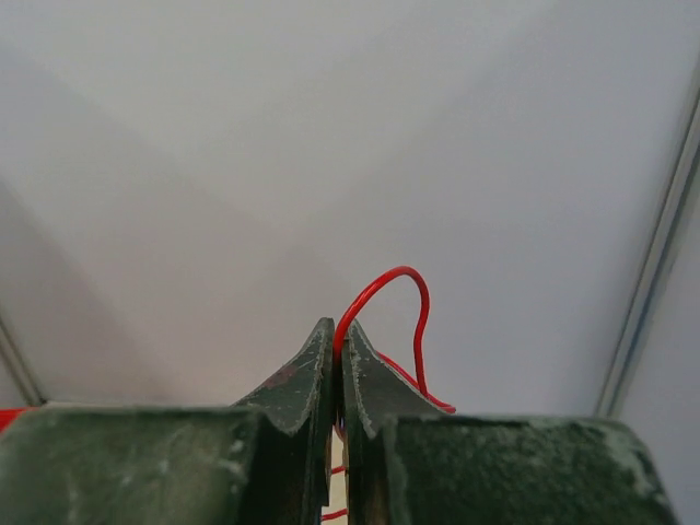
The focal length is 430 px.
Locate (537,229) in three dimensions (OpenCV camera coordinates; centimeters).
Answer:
(29.1, -5.7, 66.1)

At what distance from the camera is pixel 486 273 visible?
2.325ft

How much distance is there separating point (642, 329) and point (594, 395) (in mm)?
175

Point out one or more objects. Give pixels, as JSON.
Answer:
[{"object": "red wire", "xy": [406, 271]}]

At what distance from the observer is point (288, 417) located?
0.068 m

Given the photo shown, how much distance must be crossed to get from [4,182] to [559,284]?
0.958 metres

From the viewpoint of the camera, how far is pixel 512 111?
58.5cm

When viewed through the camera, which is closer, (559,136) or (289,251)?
(559,136)

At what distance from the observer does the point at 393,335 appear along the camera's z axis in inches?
31.05

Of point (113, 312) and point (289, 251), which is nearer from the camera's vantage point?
point (289, 251)

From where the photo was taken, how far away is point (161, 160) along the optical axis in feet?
2.235

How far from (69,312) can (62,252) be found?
141 millimetres

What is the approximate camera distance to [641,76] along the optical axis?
545mm

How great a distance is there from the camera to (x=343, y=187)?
2.188 ft

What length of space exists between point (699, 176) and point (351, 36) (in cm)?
50.4

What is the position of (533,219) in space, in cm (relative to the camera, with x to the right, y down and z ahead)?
(28.1, -7.2, 65.4)

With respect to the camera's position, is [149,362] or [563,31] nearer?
[563,31]

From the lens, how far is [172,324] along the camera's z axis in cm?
84.0
